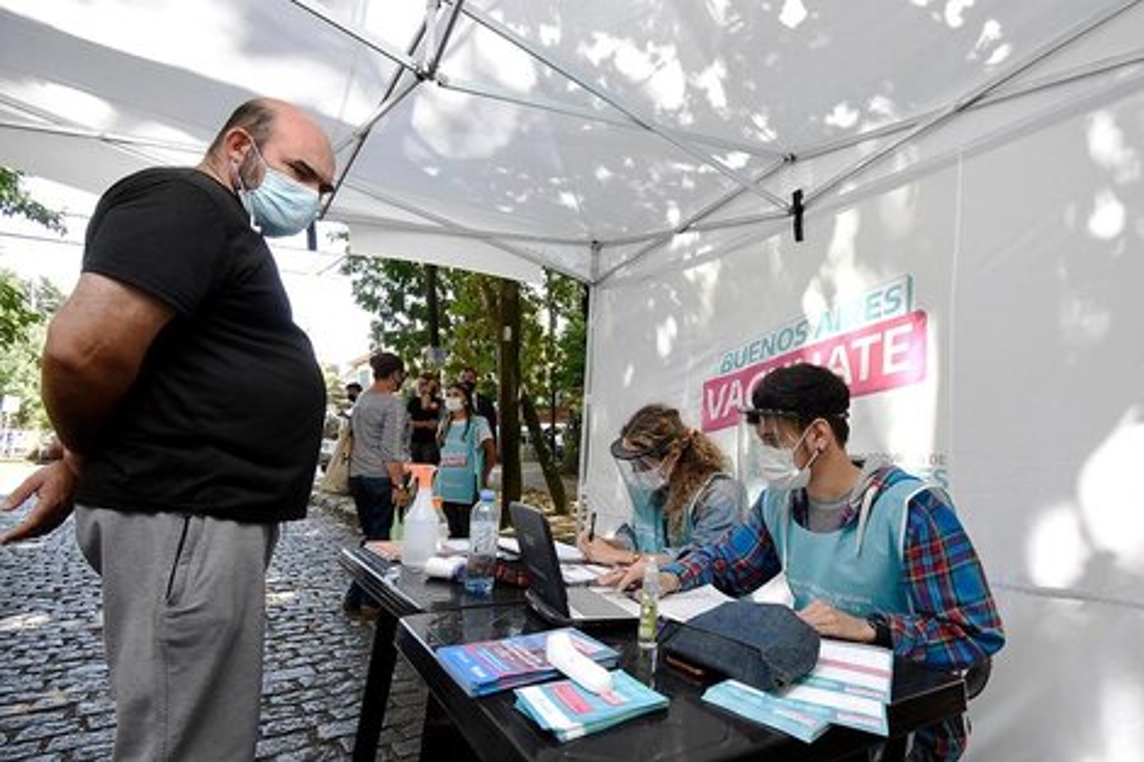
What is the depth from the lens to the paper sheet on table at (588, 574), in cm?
202.0
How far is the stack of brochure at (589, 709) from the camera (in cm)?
98.2
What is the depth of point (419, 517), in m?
2.13
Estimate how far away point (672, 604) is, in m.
1.71
